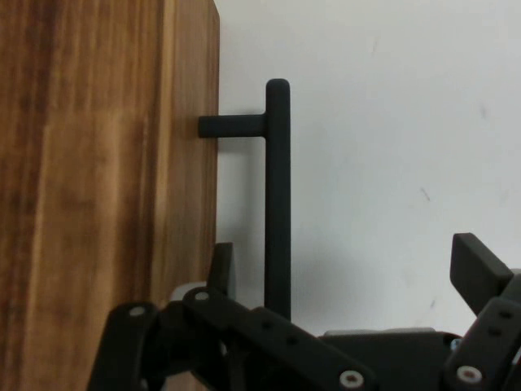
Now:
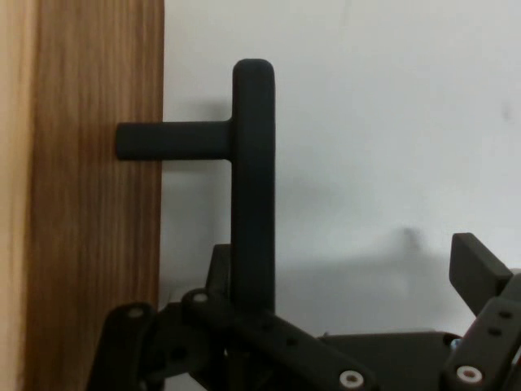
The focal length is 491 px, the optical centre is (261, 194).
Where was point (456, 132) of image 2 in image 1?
[451, 126]
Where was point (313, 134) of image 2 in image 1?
[356, 128]
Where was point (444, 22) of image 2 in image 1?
[441, 56]
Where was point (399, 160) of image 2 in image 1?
[414, 144]
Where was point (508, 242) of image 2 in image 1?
[486, 195]
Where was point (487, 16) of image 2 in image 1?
[469, 52]
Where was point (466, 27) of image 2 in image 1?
[456, 59]
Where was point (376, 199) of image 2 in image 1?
[399, 169]
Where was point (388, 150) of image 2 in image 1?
[407, 138]
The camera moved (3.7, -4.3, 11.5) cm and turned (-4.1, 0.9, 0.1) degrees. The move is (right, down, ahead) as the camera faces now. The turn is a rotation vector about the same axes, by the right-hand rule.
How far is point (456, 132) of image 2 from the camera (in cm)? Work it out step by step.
Same point in image 1: (451, 126)
Lens distortion: small
Corrected for the turn = (451, 126) rotated by (4.1, -0.9, -0.1) degrees = (444, 90)
Parallax in y = 90 - 132 = -42 px
Pixels from centre = 90 - 194 = -104 px
Depth = (focal length * move down - pixels from centre * move ahead) / parallax = (491 * (-4.3) - (-104) * 11.5) / (-42) = (-2111.3 - (-1196)) / (-42) = -915.3 / (-42) = 21.8 cm
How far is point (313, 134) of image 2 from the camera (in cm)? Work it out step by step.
Same point in image 1: (356, 128)
Lens distortion: small
Corrected for the turn = (356, 128) rotated by (4.1, -0.9, -0.1) degrees = (349, 92)
Parallax in y = 92 - 134 = -42 px
Pixels from centre = 92 - 194 = -102 px
Depth = (focal length * move down - pixels from centre * move ahead) / parallax = (491 * (-4.3) - (-102) * 11.5) / (-42) = (-2111.3 - (-1173)) / (-42) = -938.3 / (-42) = 22.3 cm
